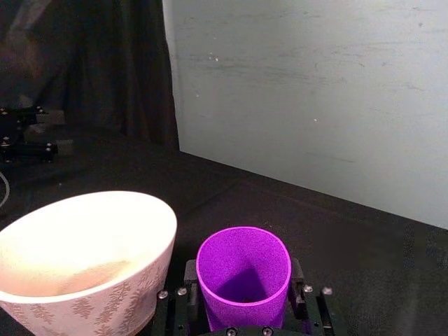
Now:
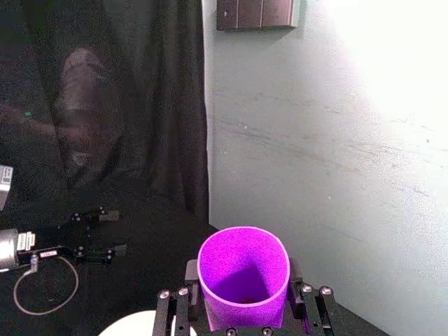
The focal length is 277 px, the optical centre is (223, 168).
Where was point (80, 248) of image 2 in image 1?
[5, 138]
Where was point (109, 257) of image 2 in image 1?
[48, 149]
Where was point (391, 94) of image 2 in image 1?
out of view
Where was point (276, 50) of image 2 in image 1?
out of view
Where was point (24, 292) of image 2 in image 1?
out of view
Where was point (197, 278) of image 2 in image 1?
on the gripper
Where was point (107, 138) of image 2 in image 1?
[56, 78]
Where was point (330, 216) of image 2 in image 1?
[317, 141]
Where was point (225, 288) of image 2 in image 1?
moved
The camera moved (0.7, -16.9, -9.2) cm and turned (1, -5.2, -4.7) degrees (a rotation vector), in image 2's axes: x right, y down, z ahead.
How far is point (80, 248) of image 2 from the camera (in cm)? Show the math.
In image 1: (5, 138)
Lens distortion: small
Without the rotation = (5, 138) rotated by (-1, 5.2, 4.7) degrees = (46, 129)
Disparity in y = 129 - 248 = -119 px
Pixels from centre = 129 - 168 = -39 px
Depth = (focal length * move down - pixels from centre * move ahead) / disparity = (277 * (-16.9) - (-39) * (-9.2)) / (-119) = (-4681.3 - 358.8) / (-119) = -5040.1 / (-119) = 42.4 cm
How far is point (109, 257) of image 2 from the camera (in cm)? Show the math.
In image 1: (48, 149)
Lens distortion: small
Without the rotation = (48, 149) rotated by (-1, 5.2, 4.7) degrees = (83, 142)
Disparity in y = 142 - 257 = -115 px
Pixels from centre = 142 - 168 = -26 px
Depth = (focal length * move down - pixels from centre * move ahead) / disparity = (277 * (-16.9) - (-26) * (-9.2)) / (-115) = (-4681.3 - 239.2) / (-115) = -4920.5 / (-115) = 42.8 cm
